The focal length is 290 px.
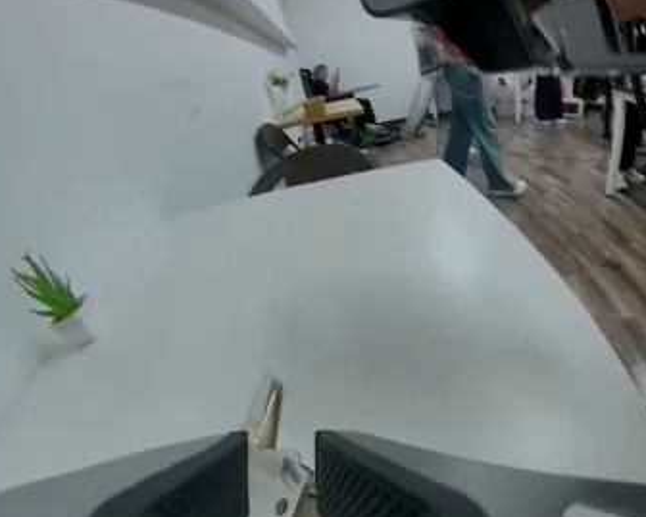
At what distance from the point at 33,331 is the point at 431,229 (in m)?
0.550

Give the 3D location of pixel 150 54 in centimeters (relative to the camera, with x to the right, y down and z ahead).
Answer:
(-46.5, -60.0, 66.3)

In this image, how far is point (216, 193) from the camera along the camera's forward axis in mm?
971

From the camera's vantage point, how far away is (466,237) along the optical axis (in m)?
0.320

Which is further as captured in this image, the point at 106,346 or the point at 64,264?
the point at 64,264

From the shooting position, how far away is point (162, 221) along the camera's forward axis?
2.029ft

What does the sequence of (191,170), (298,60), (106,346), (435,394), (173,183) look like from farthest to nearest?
(298,60) → (191,170) → (173,183) → (106,346) → (435,394)

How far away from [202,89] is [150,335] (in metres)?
1.048

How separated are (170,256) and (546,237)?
1943 millimetres

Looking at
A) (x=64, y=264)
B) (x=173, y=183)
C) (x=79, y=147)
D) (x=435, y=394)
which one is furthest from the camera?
(x=173, y=183)

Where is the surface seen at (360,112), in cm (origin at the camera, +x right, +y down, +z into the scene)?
(24.7, -91.8, 176.4)

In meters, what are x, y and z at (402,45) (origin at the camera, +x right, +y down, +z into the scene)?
(1.288, -3.295, 4.022)

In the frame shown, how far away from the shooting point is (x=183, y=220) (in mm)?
588

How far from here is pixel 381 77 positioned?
424.4cm

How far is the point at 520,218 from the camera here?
1763 millimetres

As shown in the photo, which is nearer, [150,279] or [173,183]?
[150,279]

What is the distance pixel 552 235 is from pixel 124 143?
6.839 feet

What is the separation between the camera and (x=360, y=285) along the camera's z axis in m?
0.290

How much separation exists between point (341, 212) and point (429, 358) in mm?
274

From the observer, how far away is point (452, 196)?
404 millimetres

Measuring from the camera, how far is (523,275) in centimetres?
25.4

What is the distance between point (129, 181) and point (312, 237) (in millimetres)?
449

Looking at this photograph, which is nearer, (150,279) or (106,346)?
(106,346)
